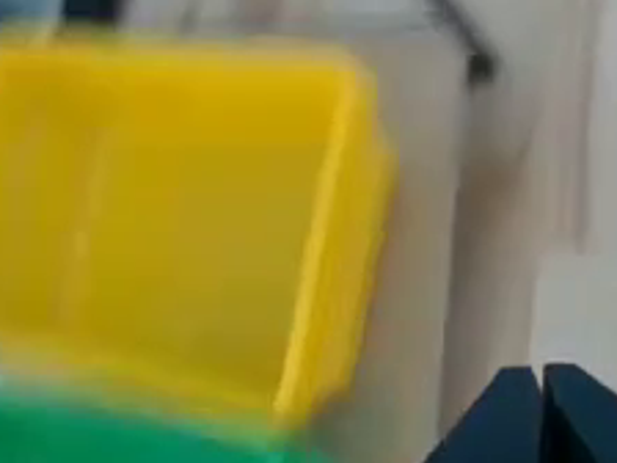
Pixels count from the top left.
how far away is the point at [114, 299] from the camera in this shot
14.5in
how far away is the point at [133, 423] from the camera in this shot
11.7in
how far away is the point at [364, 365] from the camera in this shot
13.3in
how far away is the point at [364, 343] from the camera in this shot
13.4in
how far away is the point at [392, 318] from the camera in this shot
13.3in
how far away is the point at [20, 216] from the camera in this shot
14.1in
